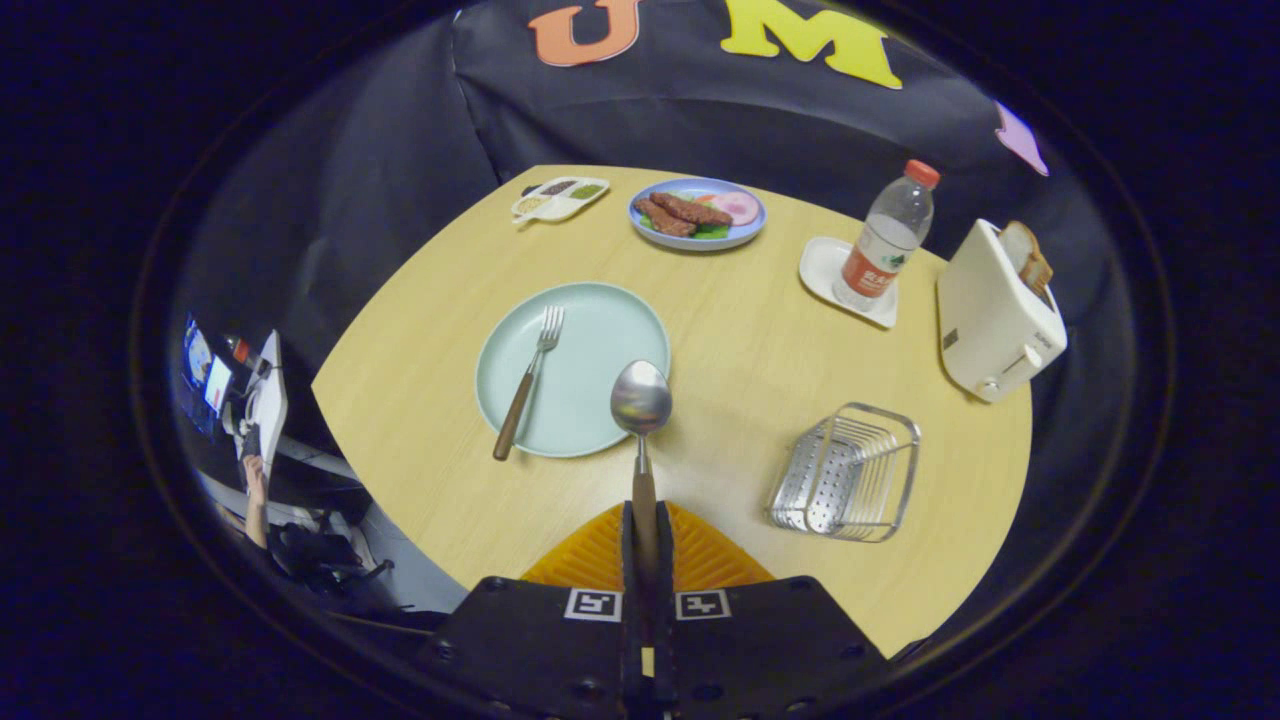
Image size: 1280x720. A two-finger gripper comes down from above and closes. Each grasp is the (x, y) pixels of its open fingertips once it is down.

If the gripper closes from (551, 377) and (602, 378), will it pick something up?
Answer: No

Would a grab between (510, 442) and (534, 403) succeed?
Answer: No

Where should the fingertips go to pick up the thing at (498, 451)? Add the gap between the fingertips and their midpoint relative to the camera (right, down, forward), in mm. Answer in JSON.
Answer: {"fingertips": [[500, 422], [545, 423]], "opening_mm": 48, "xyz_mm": [-117, 61, 277]}

